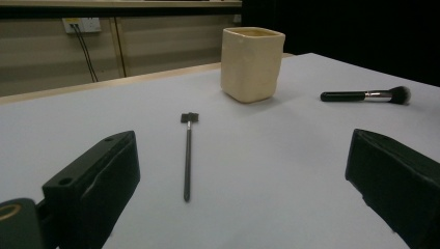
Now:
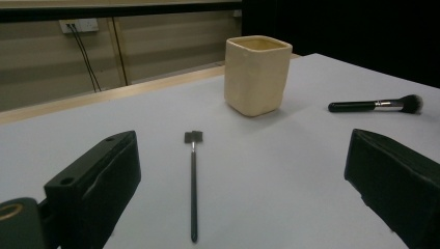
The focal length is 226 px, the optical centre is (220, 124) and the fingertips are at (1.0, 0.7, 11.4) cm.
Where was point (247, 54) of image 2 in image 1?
[242, 40]
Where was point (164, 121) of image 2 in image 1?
[161, 105]
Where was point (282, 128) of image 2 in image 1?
[276, 113]
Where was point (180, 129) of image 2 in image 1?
[176, 111]
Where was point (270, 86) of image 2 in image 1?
[264, 73]
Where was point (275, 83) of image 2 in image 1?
[269, 70]
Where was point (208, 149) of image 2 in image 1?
[203, 129]
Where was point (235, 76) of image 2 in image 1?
[230, 63]
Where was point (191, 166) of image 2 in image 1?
[186, 141]
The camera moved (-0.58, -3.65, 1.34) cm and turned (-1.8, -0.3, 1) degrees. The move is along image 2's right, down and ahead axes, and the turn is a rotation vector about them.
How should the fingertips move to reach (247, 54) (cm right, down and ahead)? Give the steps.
Same point in image 1: (242, 40)
Lens distortion: small
With the camera's turn undone = (242, 40) rotated by (1.8, 0.3, -1) degrees = (242, 31)
Shift in y = 31 - 54 = -23 px
Pixels from centre = 31 - 124 = -93 px
Depth = (focal length · move down - pixels from centre · move ahead) / shift = (226 · (-3.65) - (-93) · 1.34) / (-23) = (-824.9 - (-124.62)) / (-23) = -700.28 / (-23) = 30.4 cm
Right of the camera = (x - centre x) · depth / focal length = (247 - 220) · 30.4 / 226 = 3.6 cm
Down from the camera = (y - centre y) · depth / focal length = (54 - 124) · 30.4 / 226 = -9.4 cm
From the fingertips = (right, down, depth) - fingertips = (3.6, -9.4, 30.4) - (1.0, 0.7, 11.4) = (2.6, -10.1, 19.0) cm
Is that point where the fingertips would close? no
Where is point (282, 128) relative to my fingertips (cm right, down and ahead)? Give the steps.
Same point in image 1: (276, 113)
Lens distortion: small
With the camera's turn undone = (276, 113) rotated by (1.8, 0.3, -1) degrees = (277, 105)
Shift in y = 105 - 128 = -23 px
Pixels from centre = 105 - 124 = -19 px
Depth = (focal length · move down - pixels from centre · move ahead) / shift = (226 · (-3.65) - (-19) · 1.34) / (-23) = (-824.9 - (-25.46)) / (-23) = -799.44 / (-23) = 34.8 cm
Right of the camera = (x - centre x) · depth / focal length = (282 - 220) · 34.8 / 226 = 9.5 cm
Down from the camera = (y - centre y) · depth / focal length = (128 - 124) · 34.8 / 226 = 0.6 cm
From the fingertips = (right, down, depth) - fingertips = (9.5, 0.6, 34.8) - (1.0, 0.7, 11.4) = (8.5, -0.1, 23.4) cm
Is that point where the fingertips would close? no
